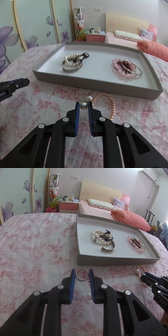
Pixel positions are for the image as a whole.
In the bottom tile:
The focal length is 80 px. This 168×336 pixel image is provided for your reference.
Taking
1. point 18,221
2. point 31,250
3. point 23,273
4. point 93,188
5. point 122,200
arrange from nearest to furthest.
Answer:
1. point 23,273
2. point 31,250
3. point 18,221
4. point 93,188
5. point 122,200

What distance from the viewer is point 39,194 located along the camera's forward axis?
1132 millimetres

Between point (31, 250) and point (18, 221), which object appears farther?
point (18, 221)

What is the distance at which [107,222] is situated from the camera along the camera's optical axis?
0.31 meters

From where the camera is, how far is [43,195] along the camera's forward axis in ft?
4.50

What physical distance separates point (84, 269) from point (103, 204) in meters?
1.84

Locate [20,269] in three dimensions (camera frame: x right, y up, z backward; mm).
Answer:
(-136, -39, -128)

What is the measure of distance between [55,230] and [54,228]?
1.3 cm

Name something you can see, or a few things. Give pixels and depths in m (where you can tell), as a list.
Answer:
- metal ring [82,275]
- pink floral bedspread [24,248]: 0.168 m

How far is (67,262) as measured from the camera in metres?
0.17

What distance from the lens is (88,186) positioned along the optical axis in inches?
58.96

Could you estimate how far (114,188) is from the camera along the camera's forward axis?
1.57 metres

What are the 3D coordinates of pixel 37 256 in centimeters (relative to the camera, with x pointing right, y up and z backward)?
(-10.8, -1.0, -16.2)

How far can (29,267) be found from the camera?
0.455ft

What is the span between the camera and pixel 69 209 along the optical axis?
5.481 feet

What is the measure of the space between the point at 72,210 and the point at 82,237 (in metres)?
1.77

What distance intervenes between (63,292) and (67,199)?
2024 mm

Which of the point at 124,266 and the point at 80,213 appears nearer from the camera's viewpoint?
the point at 124,266
